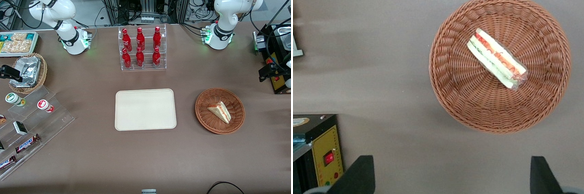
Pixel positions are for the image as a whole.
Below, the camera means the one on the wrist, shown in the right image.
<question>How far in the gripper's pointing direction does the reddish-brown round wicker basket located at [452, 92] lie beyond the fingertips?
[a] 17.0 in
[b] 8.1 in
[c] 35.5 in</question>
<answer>a</answer>
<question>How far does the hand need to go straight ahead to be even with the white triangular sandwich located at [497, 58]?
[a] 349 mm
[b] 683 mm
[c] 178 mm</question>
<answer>a</answer>
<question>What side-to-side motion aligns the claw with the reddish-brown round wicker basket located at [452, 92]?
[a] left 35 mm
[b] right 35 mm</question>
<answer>a</answer>
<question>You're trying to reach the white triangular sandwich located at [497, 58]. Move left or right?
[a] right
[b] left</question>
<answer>a</answer>
